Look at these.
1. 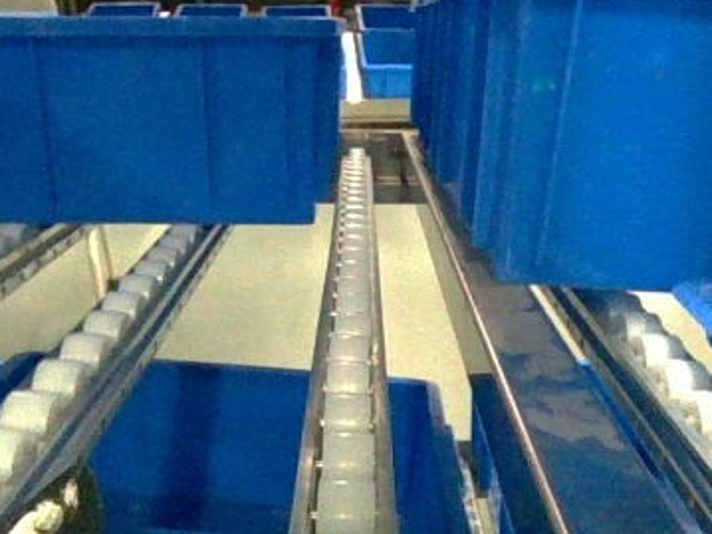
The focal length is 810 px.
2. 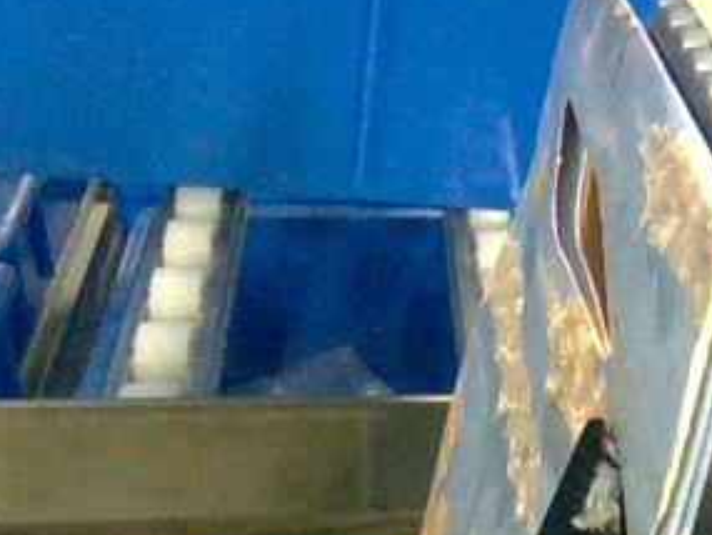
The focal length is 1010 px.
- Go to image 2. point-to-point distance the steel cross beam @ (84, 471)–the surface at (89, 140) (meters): 0.153
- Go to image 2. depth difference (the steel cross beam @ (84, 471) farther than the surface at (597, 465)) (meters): 0.322
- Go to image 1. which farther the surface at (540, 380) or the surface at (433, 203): surface at (433, 203)
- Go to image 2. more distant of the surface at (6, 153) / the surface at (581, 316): surface at (6, 153)
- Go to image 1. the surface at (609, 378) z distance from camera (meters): 0.433
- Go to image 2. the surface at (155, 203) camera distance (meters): 0.540
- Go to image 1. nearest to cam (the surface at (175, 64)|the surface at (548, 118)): surface at (548, 118)
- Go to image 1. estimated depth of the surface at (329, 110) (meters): 0.686
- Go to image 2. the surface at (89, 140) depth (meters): 0.475
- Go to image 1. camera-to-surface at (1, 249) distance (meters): 0.640
